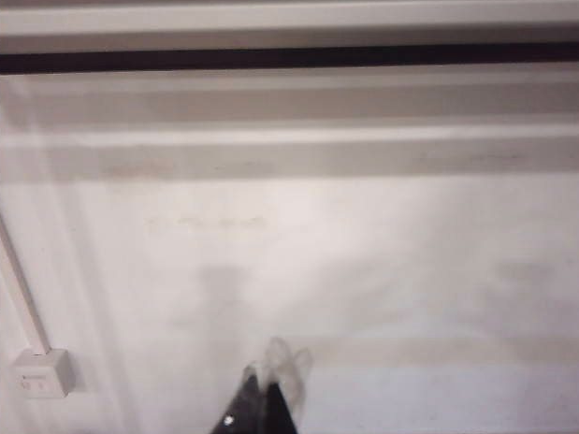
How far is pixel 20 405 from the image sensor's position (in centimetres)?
61.6

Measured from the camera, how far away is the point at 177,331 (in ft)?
1.802

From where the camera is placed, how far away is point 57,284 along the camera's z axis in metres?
0.509

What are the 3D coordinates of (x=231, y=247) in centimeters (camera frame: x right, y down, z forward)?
(-6.7, 3.5, 48.8)

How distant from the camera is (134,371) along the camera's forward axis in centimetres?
58.5

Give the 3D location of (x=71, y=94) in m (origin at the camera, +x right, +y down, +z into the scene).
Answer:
(-0.201, -0.112, 0.397)

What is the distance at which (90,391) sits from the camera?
1.980ft

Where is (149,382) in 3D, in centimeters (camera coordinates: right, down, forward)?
(-19.5, 23.0, 59.5)

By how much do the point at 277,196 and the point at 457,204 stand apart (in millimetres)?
199

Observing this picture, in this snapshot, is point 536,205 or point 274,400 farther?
point 536,205

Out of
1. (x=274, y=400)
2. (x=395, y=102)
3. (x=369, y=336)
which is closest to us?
(x=274, y=400)

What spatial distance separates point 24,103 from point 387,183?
361mm

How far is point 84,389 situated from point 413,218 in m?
0.506

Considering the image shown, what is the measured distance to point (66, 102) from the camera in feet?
1.317

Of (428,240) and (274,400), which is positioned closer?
(274,400)

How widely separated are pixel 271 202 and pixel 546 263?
33.7cm

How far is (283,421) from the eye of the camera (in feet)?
0.598

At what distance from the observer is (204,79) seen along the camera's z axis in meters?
0.391

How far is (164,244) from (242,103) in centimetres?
18.8

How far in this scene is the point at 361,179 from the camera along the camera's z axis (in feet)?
1.465

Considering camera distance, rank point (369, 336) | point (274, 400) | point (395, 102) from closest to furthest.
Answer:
point (274, 400) → point (395, 102) → point (369, 336)

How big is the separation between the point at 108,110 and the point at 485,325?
51.1cm
